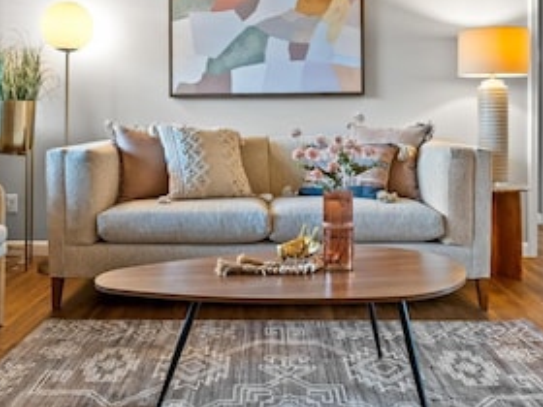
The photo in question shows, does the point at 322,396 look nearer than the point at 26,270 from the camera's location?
Yes

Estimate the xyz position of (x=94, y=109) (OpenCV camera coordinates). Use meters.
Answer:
(-1.14, -0.61, 4.13)

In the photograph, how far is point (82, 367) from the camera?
7.94ft

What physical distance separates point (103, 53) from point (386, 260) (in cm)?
256

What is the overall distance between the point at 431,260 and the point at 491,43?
1873 millimetres

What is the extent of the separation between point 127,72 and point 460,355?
2.64 meters

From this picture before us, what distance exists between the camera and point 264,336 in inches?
109

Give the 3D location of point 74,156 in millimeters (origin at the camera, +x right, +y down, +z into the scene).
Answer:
(-952, -233, 3112)

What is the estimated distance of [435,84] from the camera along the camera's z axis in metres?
4.11

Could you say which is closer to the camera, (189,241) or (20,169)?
(189,241)

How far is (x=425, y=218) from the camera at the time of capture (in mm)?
3152

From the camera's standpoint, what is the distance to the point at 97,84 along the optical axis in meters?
4.10

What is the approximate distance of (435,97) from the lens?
4116mm

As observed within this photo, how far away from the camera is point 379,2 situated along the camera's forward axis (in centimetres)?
404

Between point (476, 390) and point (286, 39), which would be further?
point (286, 39)

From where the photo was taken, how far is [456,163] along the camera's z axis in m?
3.12

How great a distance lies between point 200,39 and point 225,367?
2.29 metres

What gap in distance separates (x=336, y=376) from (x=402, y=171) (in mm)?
1456

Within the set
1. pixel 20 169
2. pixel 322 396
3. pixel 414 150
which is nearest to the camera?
pixel 322 396

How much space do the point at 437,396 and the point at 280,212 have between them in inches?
48.0

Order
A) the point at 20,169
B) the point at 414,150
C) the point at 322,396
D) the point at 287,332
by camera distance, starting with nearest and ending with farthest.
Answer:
the point at 322,396 < the point at 287,332 < the point at 414,150 < the point at 20,169

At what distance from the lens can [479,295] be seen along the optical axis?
315 cm

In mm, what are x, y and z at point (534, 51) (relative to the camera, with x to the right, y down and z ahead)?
(1669, -975, 4146)
